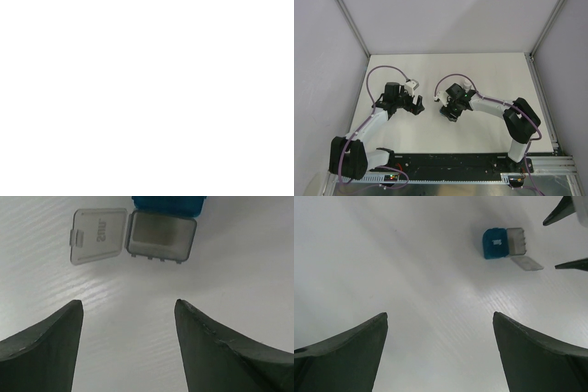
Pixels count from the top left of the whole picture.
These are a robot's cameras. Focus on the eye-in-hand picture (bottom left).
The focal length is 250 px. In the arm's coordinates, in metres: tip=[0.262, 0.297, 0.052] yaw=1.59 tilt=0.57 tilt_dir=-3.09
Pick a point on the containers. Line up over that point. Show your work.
Containers: at (165, 209)
Going straight down, the gripper lands at: (129, 286)
Gap right in the image ≈ 0.022 m
Gap up in the image ≈ 0.056 m
Image right, in the arm's axes = (cos(yaw), sin(yaw)) = (cos(1.59), sin(1.59)) = (-0.019, 1.000)
Image up, in the arm's axes = (-sin(yaw), cos(yaw)) = (-1.000, -0.019)
Move = gap right * image right + gap up * image up = 0.022 * (-0.019, 1.000) + 0.056 * (-1.000, -0.019) = (-0.056, 0.021) m
Goal = tip + move = (0.262, 0.297) + (-0.056, 0.021) = (0.206, 0.318) m
Length of the move = sqrt((-0.056)^2 + 0.021^2) = 0.060 m
Lined up to begin with (within 0.02 m)? 0.060 >= 0.02, so no
